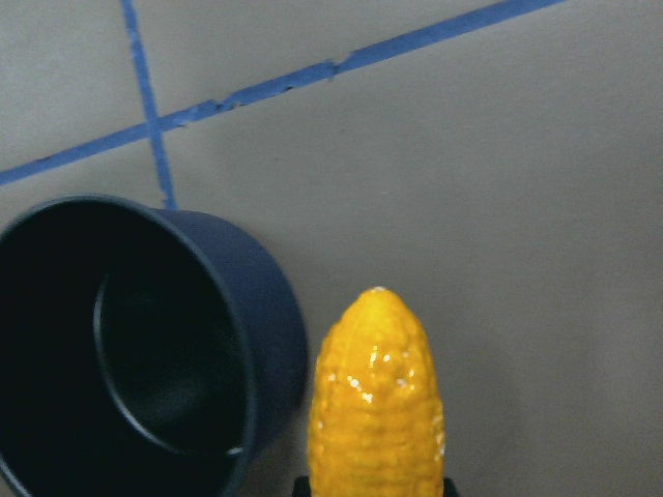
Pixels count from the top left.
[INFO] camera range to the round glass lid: Not in view
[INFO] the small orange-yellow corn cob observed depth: 12.1 cm
